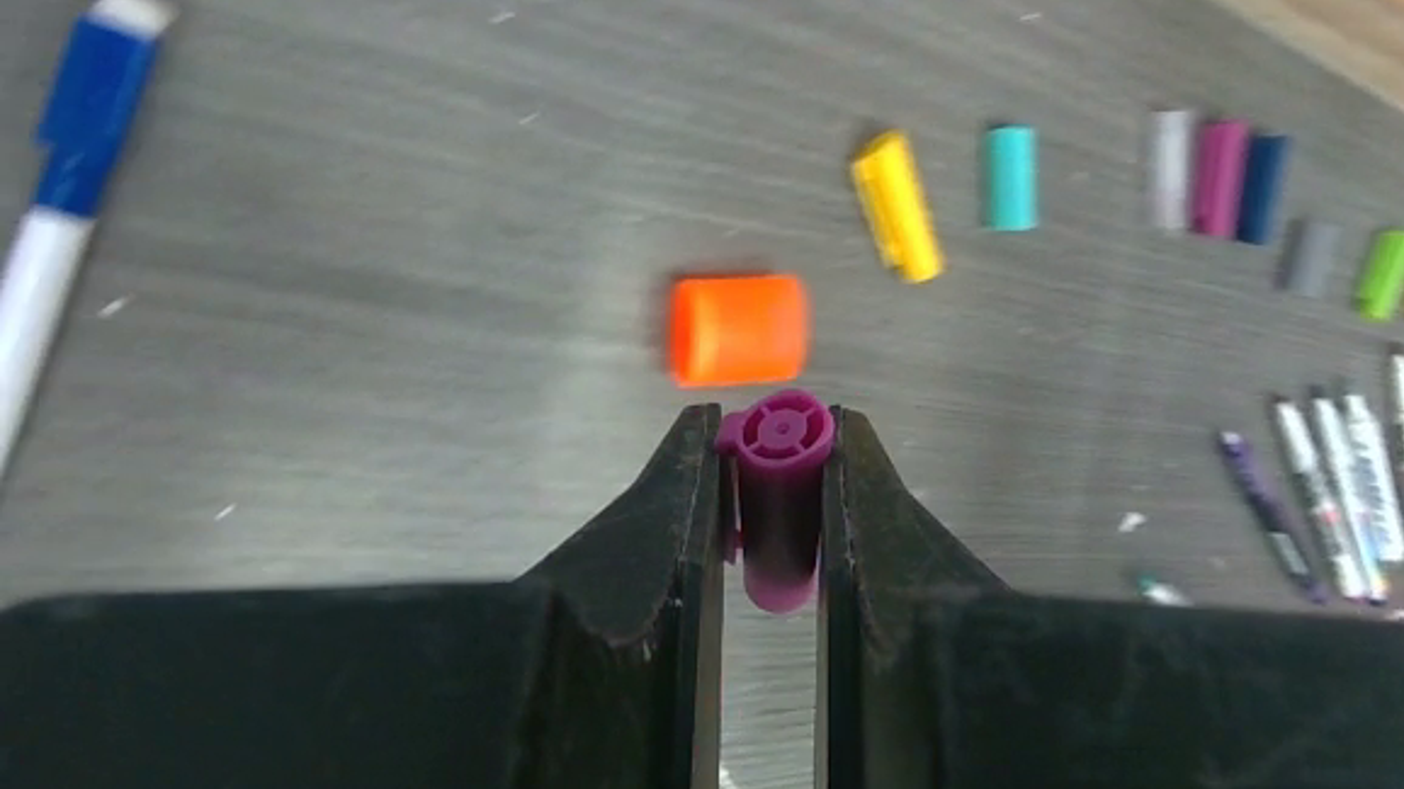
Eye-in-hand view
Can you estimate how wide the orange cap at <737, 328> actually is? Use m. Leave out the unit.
0.034

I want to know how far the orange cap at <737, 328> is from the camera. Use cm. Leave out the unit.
23.0

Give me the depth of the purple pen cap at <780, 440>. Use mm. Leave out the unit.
119

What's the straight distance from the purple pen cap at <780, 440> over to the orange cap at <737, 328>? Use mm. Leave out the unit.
112

